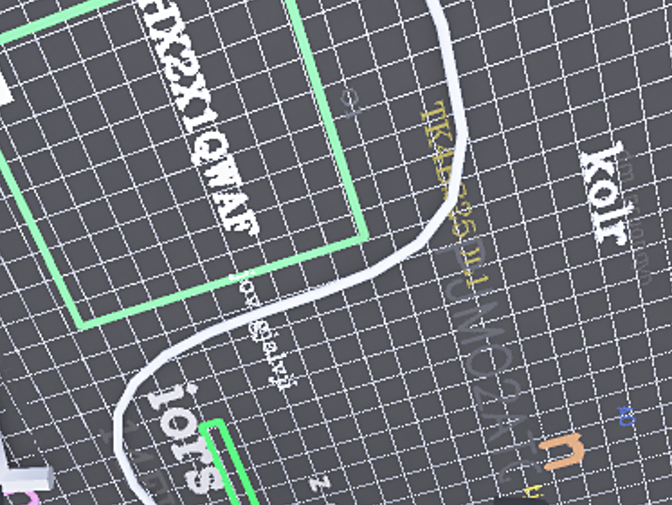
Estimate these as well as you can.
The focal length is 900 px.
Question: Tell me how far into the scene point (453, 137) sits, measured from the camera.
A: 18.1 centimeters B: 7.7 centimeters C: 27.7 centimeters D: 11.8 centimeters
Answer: C

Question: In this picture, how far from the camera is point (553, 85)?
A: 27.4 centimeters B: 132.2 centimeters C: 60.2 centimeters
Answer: A

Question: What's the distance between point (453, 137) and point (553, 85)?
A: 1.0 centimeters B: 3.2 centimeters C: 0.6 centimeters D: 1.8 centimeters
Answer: B

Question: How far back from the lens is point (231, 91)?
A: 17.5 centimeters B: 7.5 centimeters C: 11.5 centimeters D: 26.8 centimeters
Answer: D

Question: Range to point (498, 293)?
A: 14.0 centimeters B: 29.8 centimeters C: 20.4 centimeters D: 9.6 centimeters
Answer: B

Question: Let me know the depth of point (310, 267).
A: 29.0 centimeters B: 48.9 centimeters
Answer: A

